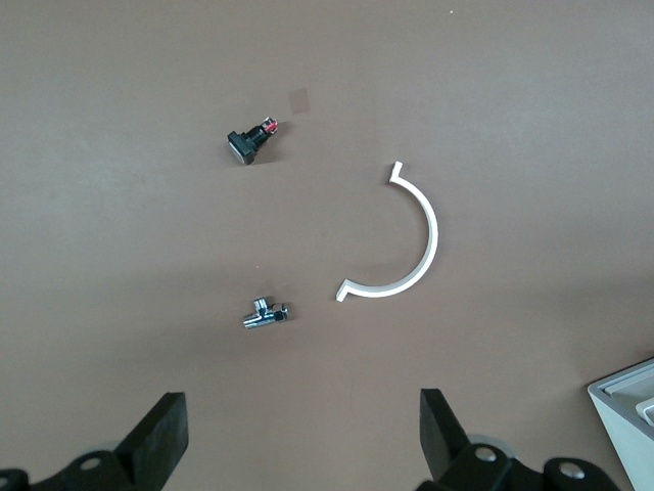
- fingertip-to-small metal fitting at x=267, y=312 distance: 38 cm
- fingertip-to-small black switch at x=249, y=142 distance: 38 cm
